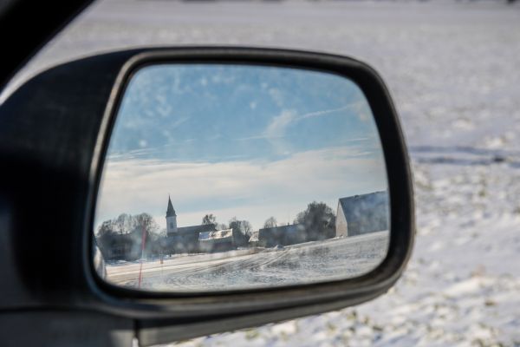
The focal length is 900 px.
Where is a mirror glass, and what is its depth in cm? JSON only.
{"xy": [241, 180], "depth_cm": 54.4}
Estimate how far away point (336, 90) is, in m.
0.625
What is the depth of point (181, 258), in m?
0.512
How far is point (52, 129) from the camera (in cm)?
46.3
